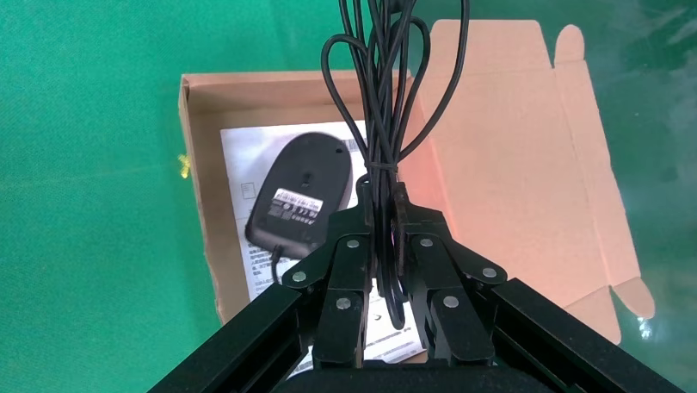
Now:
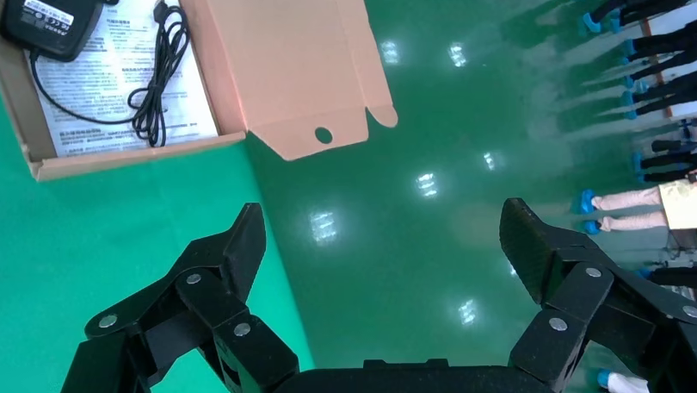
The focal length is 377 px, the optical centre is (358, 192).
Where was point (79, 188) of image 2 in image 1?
out of view
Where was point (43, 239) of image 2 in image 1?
out of view
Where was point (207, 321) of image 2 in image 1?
on the gripper
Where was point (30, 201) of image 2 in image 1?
out of view
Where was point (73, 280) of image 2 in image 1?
out of view
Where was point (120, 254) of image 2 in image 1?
out of view
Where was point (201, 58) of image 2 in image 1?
hidden
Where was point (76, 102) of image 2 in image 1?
hidden
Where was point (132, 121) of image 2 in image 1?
hidden
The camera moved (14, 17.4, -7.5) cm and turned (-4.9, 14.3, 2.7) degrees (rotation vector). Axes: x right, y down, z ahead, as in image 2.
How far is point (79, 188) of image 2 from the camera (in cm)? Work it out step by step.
In image 1: out of view, so can't triangulate
Depth by eye ≈ 33.7 cm
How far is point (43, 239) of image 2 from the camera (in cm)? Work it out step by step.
In image 1: out of view, so can't triangulate
Depth by eye ≈ 31.6 cm
